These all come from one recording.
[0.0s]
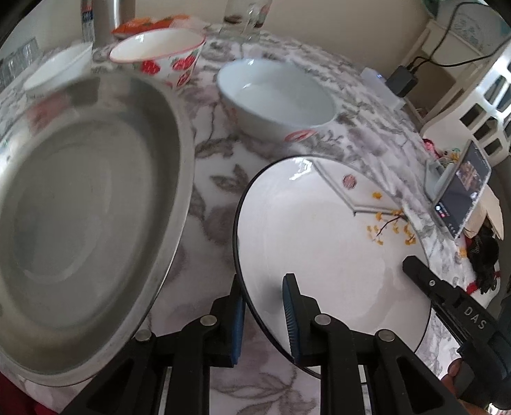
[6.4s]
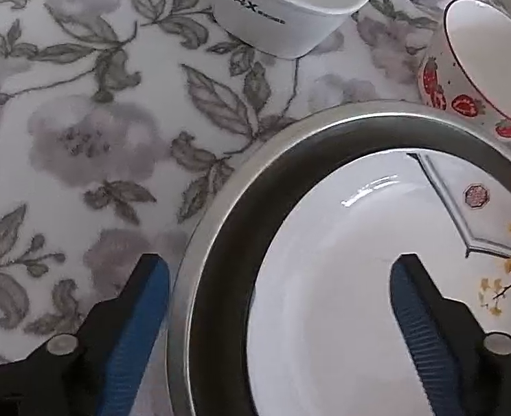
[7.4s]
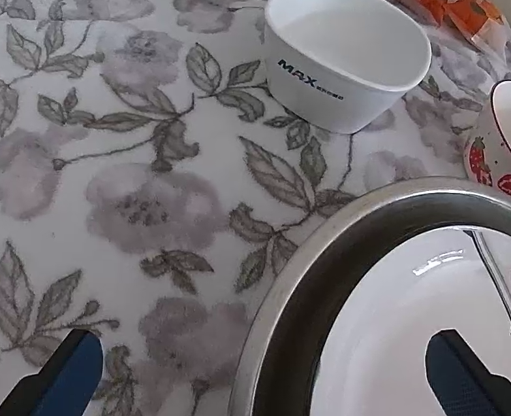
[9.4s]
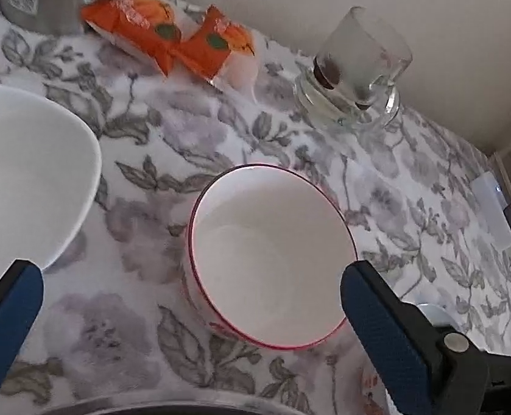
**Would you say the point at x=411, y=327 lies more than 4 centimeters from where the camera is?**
yes

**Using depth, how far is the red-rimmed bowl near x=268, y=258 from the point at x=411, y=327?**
19.4 centimeters

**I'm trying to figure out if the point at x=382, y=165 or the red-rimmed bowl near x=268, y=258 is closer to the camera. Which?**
the red-rimmed bowl near x=268, y=258

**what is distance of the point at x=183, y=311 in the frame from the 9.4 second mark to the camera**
22.9 centimeters

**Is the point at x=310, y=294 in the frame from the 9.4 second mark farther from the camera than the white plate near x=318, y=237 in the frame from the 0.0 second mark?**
yes

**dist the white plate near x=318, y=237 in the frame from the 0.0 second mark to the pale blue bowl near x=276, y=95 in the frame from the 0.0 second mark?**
15.5 centimeters

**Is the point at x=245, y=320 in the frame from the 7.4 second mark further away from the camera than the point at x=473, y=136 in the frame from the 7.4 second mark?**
no

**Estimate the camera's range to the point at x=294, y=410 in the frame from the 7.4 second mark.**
12.7 centimeters

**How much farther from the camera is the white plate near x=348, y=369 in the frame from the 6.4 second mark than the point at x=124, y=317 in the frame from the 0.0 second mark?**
11.8 centimeters

